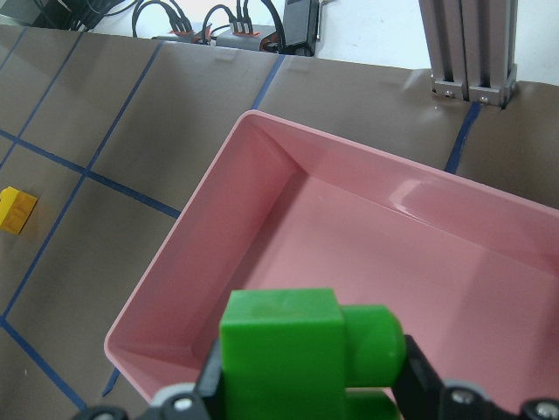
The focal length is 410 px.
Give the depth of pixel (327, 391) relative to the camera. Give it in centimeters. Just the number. 12.4
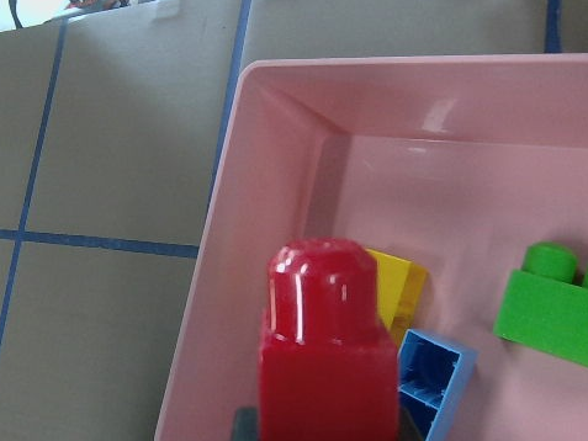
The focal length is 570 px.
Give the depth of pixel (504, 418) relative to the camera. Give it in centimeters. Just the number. 33.6
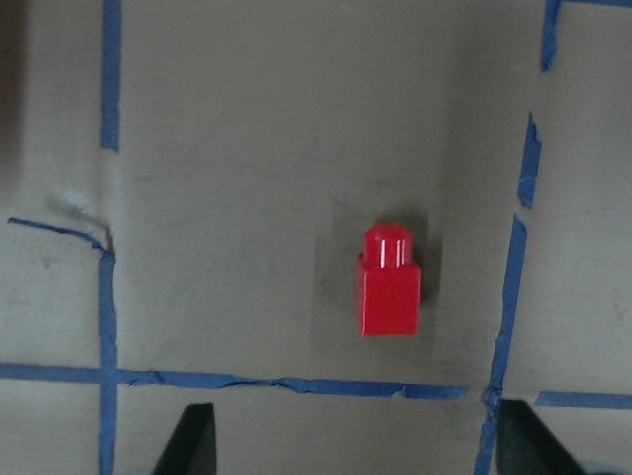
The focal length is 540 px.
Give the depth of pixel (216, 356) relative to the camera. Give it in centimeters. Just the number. 32.5
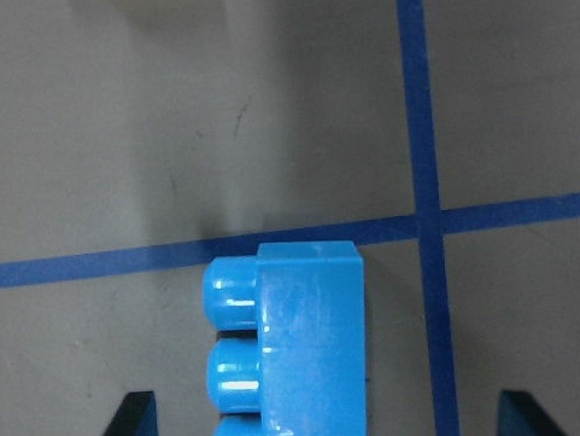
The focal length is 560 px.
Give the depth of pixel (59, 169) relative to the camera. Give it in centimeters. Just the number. 22.0
